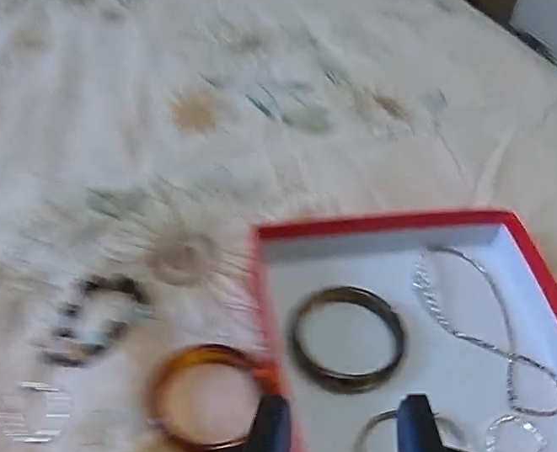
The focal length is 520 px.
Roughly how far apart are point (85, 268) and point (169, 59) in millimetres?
341

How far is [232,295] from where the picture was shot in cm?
35.2

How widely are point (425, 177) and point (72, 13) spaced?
612mm

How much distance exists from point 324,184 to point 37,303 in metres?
0.25

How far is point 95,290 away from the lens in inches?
13.55

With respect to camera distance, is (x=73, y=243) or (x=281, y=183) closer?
(x=73, y=243)

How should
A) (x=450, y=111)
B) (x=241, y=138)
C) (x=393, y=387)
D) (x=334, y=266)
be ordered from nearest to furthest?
(x=393, y=387) → (x=334, y=266) → (x=241, y=138) → (x=450, y=111)

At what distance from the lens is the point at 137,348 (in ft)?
1.04

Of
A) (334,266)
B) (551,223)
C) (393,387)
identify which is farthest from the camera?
(551,223)

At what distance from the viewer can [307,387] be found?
30.4 cm

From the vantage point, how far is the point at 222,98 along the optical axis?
0.54 m

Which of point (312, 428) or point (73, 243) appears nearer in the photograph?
point (312, 428)

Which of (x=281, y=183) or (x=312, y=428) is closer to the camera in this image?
(x=312, y=428)

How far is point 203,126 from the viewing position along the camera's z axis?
19.71 inches

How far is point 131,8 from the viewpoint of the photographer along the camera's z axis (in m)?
0.74

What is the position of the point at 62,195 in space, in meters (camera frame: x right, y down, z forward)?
(-0.187, -0.029, 0.421)

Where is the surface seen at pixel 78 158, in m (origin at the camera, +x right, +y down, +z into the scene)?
(-0.188, -0.065, 0.459)

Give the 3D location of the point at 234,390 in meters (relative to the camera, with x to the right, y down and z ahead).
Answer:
(-0.028, 0.100, 0.307)

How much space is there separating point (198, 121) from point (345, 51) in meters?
0.25

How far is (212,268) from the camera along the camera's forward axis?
1.207 feet

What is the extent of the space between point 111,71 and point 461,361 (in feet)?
1.64

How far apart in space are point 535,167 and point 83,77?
20.17 inches

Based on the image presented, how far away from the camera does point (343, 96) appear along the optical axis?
1.822 feet
